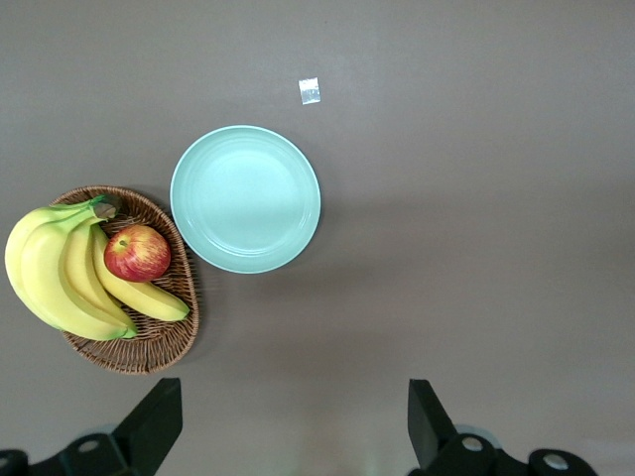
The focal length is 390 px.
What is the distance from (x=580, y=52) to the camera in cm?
48.2

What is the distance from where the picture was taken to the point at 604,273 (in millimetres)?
565

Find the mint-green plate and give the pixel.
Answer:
(245, 198)

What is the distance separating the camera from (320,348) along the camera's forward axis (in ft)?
1.956

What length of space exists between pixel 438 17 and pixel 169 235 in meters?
0.445

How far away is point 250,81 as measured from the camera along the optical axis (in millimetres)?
491

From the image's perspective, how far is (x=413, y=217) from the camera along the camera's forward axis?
1.771ft

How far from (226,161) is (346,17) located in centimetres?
23.5

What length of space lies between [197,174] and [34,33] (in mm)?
259

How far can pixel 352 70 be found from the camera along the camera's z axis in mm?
487

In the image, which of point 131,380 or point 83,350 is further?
point 131,380

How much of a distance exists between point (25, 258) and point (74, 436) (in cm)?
38.1

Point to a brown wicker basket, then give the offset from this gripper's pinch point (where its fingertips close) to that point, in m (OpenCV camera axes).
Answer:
(150, 347), offset (-0.247, 0.097, 0.414)

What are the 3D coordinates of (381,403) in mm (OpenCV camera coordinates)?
(99, 262, 625)

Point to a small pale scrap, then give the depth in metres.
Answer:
(310, 89), 0.494 metres

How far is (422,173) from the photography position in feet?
1.716

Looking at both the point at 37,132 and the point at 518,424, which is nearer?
the point at 37,132

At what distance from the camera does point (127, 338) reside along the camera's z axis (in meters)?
0.573

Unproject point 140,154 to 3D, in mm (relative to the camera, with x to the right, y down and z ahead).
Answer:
(-243, -119, 515)

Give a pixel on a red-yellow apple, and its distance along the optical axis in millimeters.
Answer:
[137, 253], 482 millimeters

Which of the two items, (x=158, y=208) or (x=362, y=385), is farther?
(x=362, y=385)
